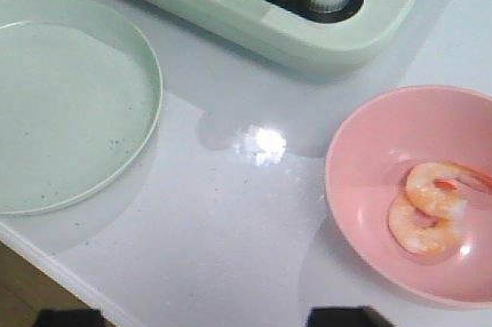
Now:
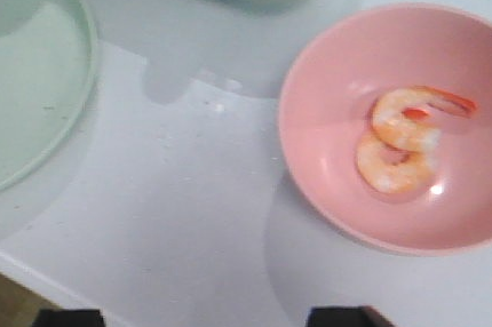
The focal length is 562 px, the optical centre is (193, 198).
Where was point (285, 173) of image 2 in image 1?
[321, 224]
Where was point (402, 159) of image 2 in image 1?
[430, 224]
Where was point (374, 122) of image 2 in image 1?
[407, 188]
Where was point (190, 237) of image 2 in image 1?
[228, 271]
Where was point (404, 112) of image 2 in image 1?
[435, 183]
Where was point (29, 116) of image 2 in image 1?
[95, 146]
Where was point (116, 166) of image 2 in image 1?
[167, 200]
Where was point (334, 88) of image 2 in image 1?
[373, 153]
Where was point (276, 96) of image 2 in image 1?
[318, 156]
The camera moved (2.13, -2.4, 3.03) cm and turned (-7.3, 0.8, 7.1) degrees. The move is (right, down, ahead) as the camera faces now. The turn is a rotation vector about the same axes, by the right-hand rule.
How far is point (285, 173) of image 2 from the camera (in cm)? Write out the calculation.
In image 1: (321, 224)
Lens distortion: small
Corrected for the turn = (321, 224) rotated by (7.3, -0.8, -7.1) degrees = (311, 137)
Parallax in y = 137 − 173 = -36 px
Pixels from centre = 137 − 198 = -61 px
Depth = (focal length × move down − pixels from centre × move ahead) ÷ parallax = (562 × (-2.4) − (-61) × 3.03) ÷ (-36) = (-1348.8 − (-184.83)) ÷ (-36) = -1163.97 ÷ (-36) = 32.3 cm
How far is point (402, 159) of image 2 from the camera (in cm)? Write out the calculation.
In image 1: (430, 224)
Lens distortion: small
Corrected for the turn = (430, 224) rotated by (7.3, -0.8, -7.1) degrees = (419, 123)
Parallax in y = 123 − 159 = -36 px
Pixels from centre = 123 − 198 = -75 px
Depth = (focal length × move down − pixels from centre × move ahead) ÷ parallax = (562 × (-2.4) − (-75) × 3.03) ÷ (-36) = (-1348.8 − (-227.25)) ÷ (-36) = -1121.55 ÷ (-36) = 31.2 cm
